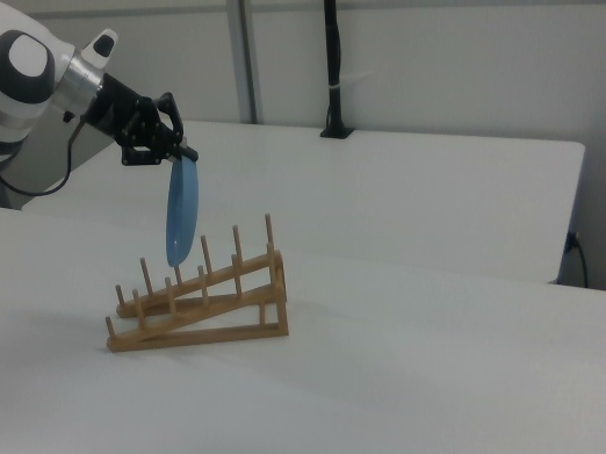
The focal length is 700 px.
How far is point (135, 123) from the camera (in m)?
1.02
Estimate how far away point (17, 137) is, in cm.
91.1
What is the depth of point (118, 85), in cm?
99.2
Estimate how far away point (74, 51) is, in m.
0.95
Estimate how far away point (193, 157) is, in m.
1.07
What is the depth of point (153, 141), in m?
1.05
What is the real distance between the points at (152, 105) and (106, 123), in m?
0.07
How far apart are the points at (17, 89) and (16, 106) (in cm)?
2.0
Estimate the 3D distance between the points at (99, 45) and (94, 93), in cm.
6.6
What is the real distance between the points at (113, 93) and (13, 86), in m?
0.17
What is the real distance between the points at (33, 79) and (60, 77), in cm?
8.6
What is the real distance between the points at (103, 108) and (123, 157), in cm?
9.7
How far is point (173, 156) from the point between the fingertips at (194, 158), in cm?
3.4
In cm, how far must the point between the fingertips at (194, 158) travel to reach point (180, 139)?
4.0
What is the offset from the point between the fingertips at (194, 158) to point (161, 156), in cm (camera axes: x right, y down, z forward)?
-4.8, -0.1, -1.6
